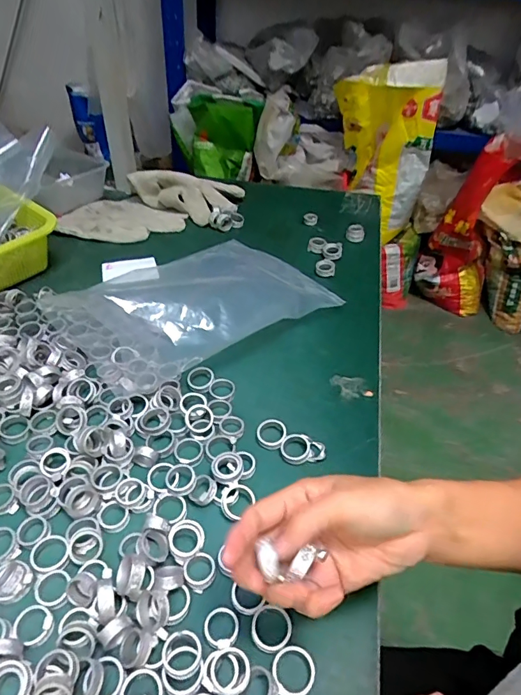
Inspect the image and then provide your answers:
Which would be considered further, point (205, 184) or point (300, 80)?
point (300, 80)

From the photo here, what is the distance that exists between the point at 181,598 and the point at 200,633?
27 millimetres

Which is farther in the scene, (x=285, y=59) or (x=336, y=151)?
(x=285, y=59)

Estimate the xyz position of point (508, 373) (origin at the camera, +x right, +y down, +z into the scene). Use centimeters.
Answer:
(84.8, 8.8, 154.0)

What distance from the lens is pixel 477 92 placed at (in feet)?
5.365

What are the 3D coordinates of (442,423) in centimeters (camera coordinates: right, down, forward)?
(56.6, 23.7, 139.8)

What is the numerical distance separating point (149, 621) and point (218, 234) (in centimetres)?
54.5

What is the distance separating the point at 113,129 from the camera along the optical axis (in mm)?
747

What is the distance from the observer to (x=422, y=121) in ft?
5.050

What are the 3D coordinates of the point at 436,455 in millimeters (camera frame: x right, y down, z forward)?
(524, 322, 1341)

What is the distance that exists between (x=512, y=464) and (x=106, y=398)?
4.176 ft

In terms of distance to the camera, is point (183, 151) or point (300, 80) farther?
point (300, 80)

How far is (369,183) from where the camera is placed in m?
1.642

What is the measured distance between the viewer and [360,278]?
64.2 cm

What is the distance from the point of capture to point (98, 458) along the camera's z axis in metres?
0.400

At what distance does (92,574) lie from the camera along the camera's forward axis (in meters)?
0.334

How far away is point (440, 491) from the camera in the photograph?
0.297 metres

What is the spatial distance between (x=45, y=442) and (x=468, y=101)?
1.865 m

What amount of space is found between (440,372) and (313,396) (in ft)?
3.966

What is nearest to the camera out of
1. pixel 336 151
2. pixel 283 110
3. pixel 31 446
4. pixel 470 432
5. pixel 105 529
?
pixel 105 529

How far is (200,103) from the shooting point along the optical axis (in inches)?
72.91

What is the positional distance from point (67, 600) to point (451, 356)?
1.532 meters

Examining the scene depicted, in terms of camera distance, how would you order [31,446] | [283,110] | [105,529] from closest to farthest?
[105,529], [31,446], [283,110]
